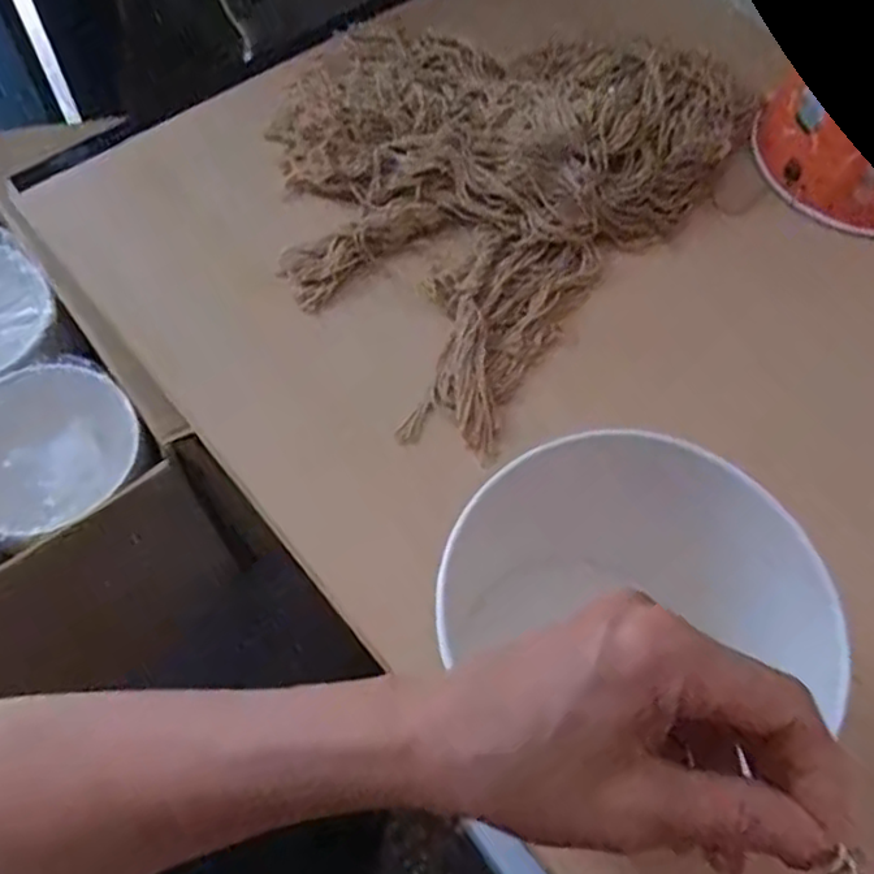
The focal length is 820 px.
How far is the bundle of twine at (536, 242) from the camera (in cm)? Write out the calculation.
Endpoints: (267, 133), (749, 133)
True span ≈ 35.1 cm
Span in the image = 749 − 267 = 482 px
Distance from the camera = focal length × true span / span in the image = 820 × 35.1 / 482 = 59.7 cm
